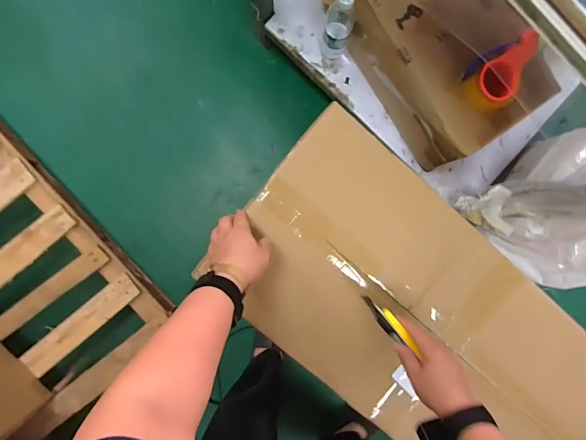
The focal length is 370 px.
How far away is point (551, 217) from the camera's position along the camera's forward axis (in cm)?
59.4

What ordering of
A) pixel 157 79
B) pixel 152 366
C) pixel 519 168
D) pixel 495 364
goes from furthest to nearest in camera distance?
pixel 157 79, pixel 519 168, pixel 495 364, pixel 152 366

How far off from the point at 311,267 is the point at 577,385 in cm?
54.4

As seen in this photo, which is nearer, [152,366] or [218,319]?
[152,366]

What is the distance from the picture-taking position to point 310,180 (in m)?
0.603

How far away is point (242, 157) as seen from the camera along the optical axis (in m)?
1.105

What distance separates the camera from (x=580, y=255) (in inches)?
28.07

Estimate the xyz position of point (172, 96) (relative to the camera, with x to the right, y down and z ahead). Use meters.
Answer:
(-0.344, -0.354, 1.127)

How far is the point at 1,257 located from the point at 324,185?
878 millimetres

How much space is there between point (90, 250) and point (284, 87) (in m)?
0.683

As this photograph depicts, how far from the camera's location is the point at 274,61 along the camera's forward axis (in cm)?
110.2

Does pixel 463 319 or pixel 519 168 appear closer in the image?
pixel 463 319

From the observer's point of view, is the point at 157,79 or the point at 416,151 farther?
the point at 157,79

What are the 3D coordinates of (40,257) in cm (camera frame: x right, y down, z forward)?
(-64.2, 9.8, 100.6)

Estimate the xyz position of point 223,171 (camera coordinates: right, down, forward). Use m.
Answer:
(-0.194, -0.137, 1.099)

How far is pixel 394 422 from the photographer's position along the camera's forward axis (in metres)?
0.614

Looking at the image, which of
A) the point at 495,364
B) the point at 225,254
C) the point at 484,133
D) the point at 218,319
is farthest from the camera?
the point at 484,133

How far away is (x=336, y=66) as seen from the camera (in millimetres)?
979

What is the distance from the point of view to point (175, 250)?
108.9 centimetres

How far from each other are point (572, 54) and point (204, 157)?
0.913 metres

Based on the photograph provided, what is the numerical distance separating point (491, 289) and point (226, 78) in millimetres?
910

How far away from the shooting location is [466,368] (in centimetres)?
63.2

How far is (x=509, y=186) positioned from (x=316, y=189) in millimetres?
429
